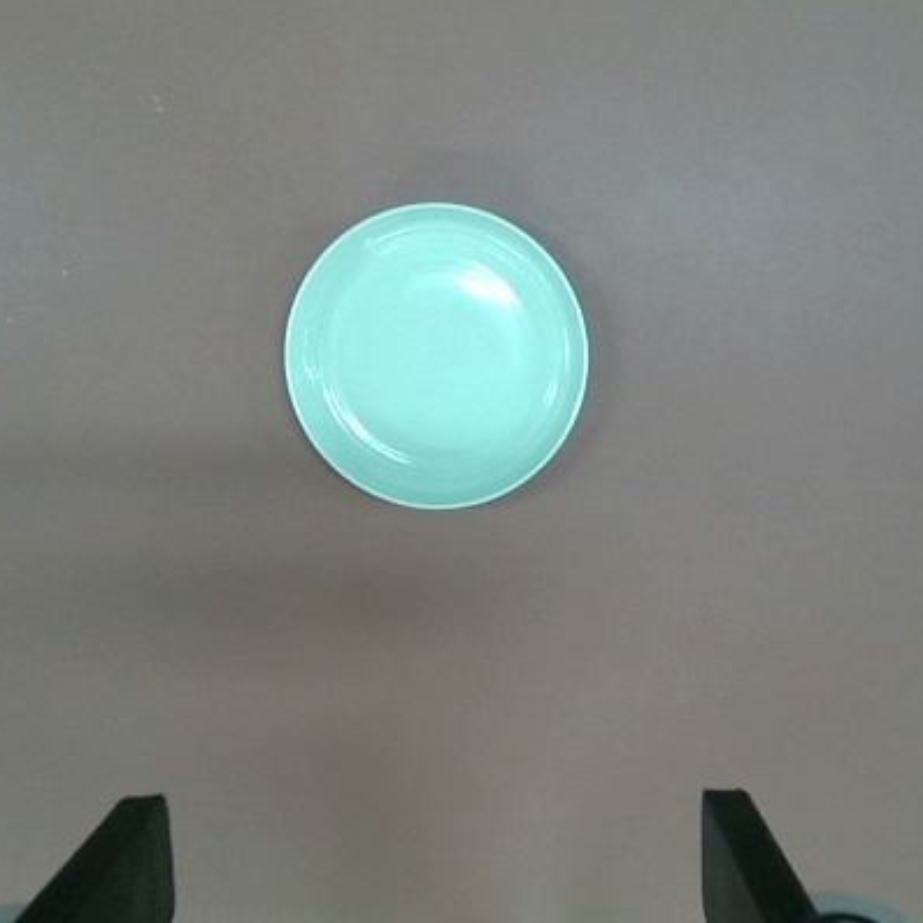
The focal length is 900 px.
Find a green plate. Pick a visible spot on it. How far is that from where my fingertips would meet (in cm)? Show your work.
Where the fingertips would meet: at (436, 808), depth ~ 16.4 cm
Green plate: at (435, 342), depth ~ 60.5 cm
Ahead = object depth - fingertip depth = 60.5 - 16.4 = 44.1 cm
Right of the fingertips ~ -2.9 cm
Down from the fingertips ~ -15.2 cm
Distance = sqrt(ahead**2 + right**2 + down**2) = sqrt(44.1**2 + (-2.9)**2 + (-15.2)**2) = 46.7 cm
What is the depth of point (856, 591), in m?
0.630
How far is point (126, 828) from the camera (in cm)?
13.4
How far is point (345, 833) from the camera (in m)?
0.677
